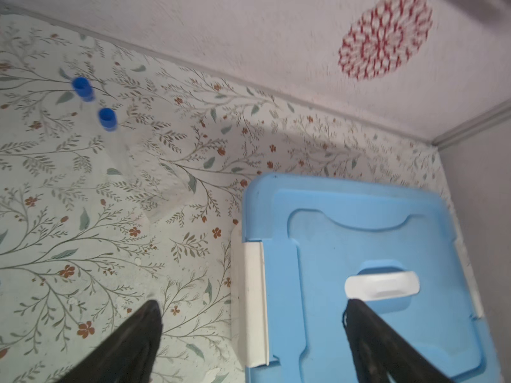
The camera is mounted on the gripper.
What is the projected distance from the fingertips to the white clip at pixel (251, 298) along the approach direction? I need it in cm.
around 7.0cm

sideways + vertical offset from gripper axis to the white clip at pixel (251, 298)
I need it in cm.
0.3cm left; 8.1cm down

